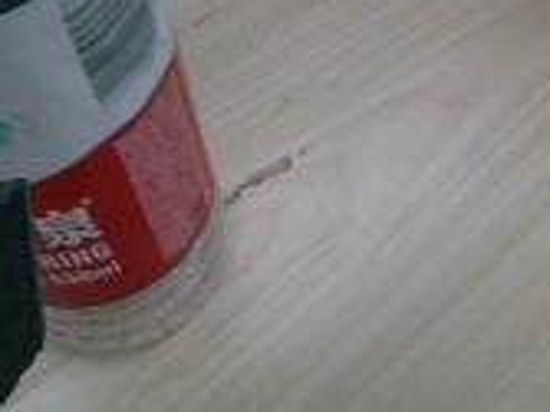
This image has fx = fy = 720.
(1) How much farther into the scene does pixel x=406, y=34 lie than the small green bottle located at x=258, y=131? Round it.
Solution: not in the image
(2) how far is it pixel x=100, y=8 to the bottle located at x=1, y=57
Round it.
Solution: 2 centimetres
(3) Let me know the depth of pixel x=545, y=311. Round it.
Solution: 21 centimetres
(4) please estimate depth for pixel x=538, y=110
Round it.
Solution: 25 centimetres
